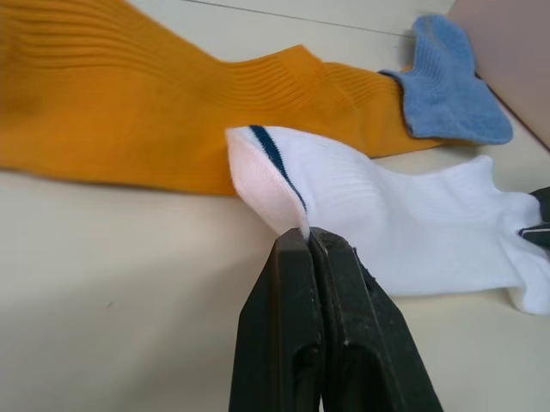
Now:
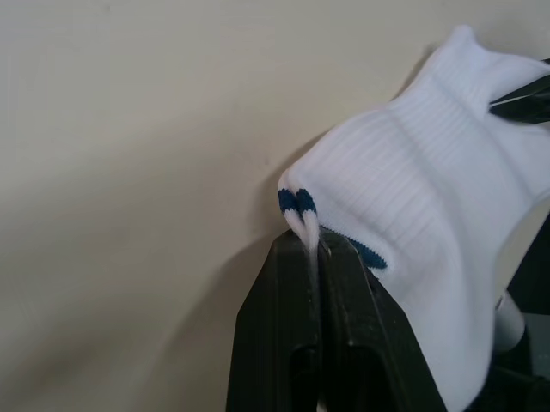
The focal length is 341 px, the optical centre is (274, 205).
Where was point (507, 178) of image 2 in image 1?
out of view
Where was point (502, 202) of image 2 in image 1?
out of view
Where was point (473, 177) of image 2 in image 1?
out of view
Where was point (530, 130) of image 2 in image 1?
out of view
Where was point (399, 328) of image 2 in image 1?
on the gripper
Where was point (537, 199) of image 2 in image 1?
out of view
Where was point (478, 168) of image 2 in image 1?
out of view
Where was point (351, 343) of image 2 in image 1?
on the gripper
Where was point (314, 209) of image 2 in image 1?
moved
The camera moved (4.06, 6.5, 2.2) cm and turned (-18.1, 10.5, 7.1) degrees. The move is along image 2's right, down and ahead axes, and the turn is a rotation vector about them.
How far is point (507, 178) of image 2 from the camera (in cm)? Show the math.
In image 1: out of view, so can't triangulate
Depth ~ 17.0 cm
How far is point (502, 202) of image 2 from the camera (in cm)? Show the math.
In image 1: out of view, so can't triangulate
Depth ~ 16.5 cm
